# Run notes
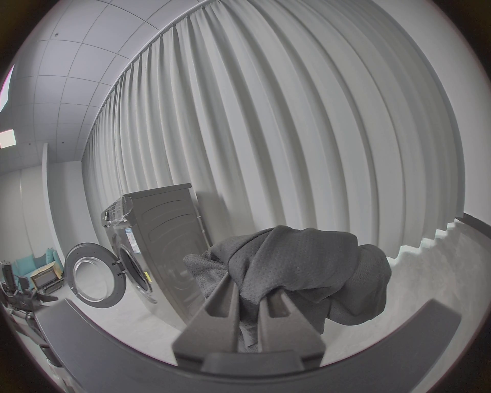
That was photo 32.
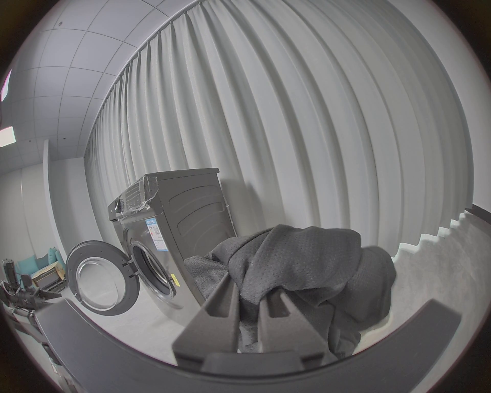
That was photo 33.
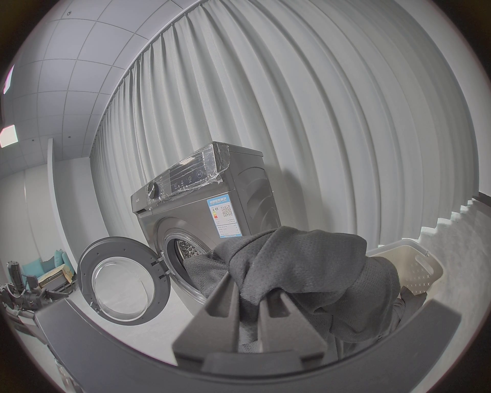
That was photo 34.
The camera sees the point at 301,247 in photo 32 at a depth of 7.7 centimetres.
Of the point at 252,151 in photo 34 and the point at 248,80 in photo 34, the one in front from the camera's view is the point at 252,151 in photo 34.
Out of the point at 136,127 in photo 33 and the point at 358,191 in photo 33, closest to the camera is the point at 358,191 in photo 33.
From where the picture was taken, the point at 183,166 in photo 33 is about 95.8 centimetres away.
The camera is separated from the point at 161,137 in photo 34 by 102.9 centimetres.
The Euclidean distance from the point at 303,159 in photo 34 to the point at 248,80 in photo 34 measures 66.9 centimetres.
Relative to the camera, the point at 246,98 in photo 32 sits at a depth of 70.9 centimetres.
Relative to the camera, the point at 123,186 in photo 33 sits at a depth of 129.2 centimetres.
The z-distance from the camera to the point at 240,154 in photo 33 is 80.1 centimetres.
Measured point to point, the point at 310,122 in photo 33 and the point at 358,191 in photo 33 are 46.6 centimetres apart.
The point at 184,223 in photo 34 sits 40.6 centimetres from the camera.
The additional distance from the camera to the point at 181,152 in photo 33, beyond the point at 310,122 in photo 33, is 34.0 centimetres.
